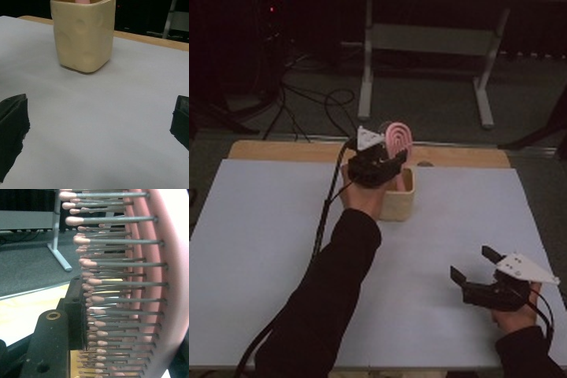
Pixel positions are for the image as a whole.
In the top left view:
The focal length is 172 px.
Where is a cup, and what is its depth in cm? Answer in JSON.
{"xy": [83, 35], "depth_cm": 24.7}
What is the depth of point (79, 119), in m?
0.216
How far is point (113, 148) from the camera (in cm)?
18.2
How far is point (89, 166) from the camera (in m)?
0.167
